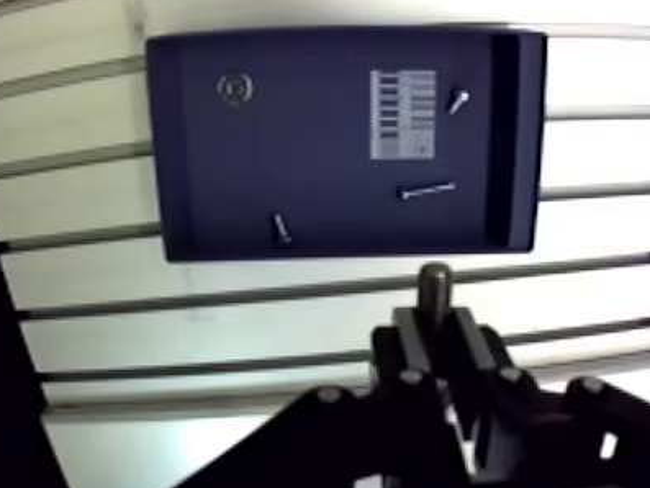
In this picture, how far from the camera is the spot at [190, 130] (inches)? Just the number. 13.5
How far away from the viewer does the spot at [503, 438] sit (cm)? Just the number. 12.0
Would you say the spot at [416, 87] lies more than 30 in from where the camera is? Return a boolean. false
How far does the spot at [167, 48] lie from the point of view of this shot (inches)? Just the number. 12.4
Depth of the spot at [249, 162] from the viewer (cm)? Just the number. 35.0
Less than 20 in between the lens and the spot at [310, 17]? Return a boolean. true
